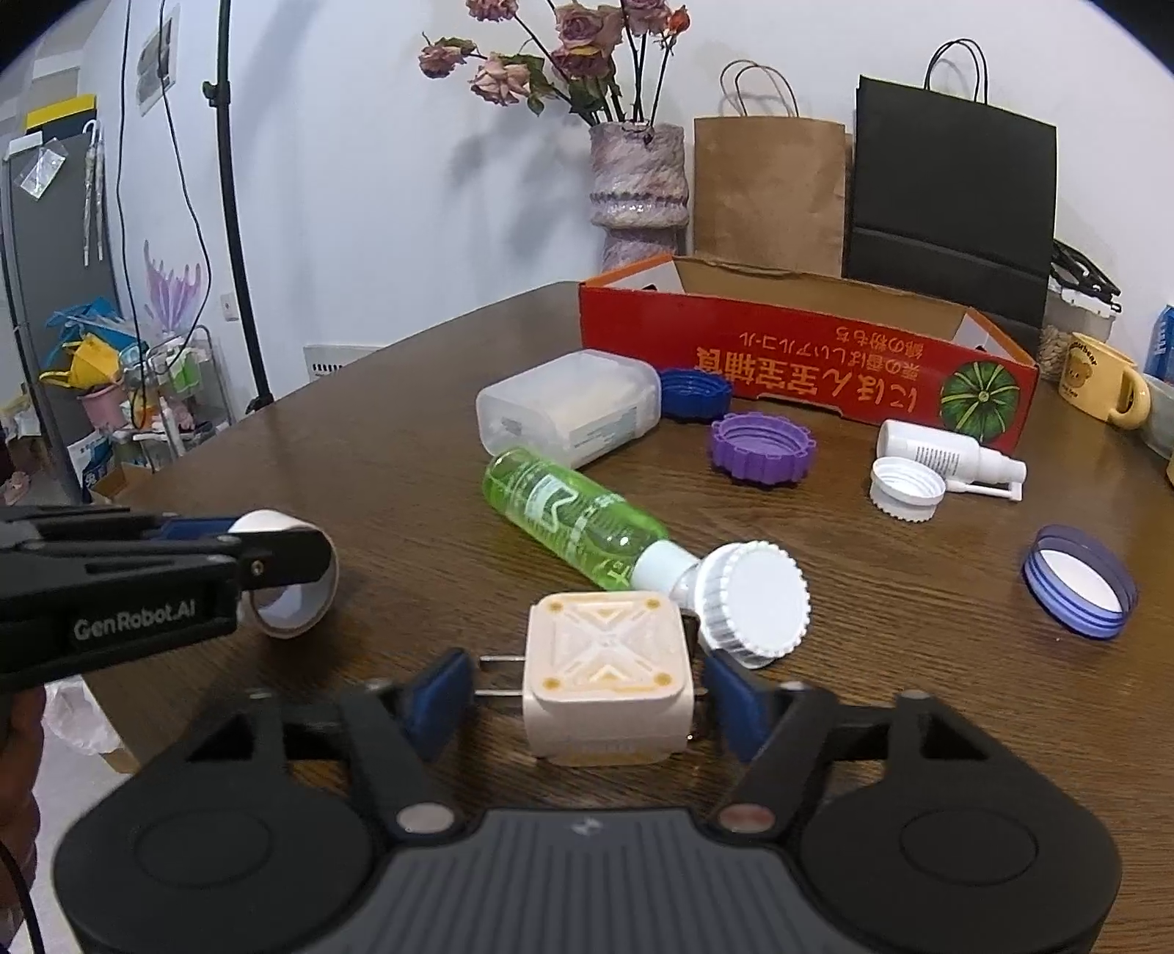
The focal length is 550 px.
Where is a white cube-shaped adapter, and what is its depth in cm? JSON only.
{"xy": [609, 674], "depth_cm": 13.5}
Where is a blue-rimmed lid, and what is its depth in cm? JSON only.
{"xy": [690, 395], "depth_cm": 31.6}
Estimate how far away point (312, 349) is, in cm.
119.4
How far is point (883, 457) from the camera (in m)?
0.260
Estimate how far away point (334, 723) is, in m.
0.082
